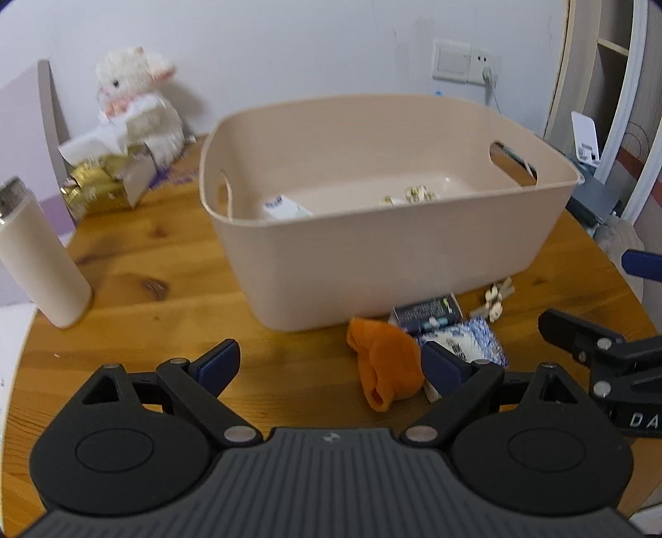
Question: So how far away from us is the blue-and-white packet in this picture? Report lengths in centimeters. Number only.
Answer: 20.4

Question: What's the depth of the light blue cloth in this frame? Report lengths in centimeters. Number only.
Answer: Not in frame.

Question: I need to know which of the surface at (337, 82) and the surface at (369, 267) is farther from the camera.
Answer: surface at (337, 82)

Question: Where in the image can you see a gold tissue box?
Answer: (103, 182)

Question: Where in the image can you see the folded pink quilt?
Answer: Folded pink quilt not visible.

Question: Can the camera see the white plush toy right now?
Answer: Yes.

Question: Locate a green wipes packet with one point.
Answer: No green wipes packet visible.

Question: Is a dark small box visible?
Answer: Yes.

